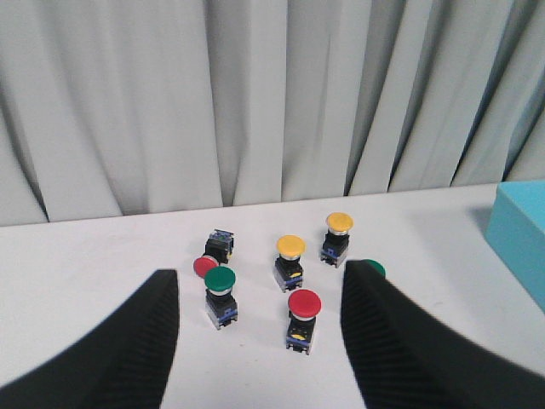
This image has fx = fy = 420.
From the viewpoint of this photo, pixel [420, 56] is 622 mm away.
Measured point to point, pixel [255, 204] and pixel [456, 376] are 682 mm apart.
The distance between the lens and pixel [376, 101] is 664 mm.
In this image, the depth of pixel [433, 299] is roughly 585 mm.
The estimated depth of pixel [408, 46] from the camera is 588 mm.
Weighing pixel [224, 43] against pixel [255, 204] for camera distance, the nearer is pixel [224, 43].
In this image, the depth of pixel [456, 376] is roughly 68 mm.
